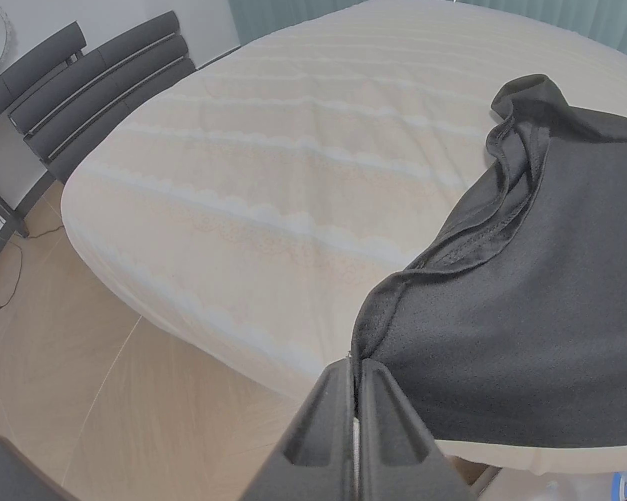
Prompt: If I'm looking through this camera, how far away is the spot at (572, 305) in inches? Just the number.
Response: 3.7

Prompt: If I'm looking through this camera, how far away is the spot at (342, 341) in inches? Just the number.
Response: 5.1

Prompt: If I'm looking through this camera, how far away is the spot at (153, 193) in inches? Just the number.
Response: 8.8

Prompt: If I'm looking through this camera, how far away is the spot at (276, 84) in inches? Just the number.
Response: 12.1

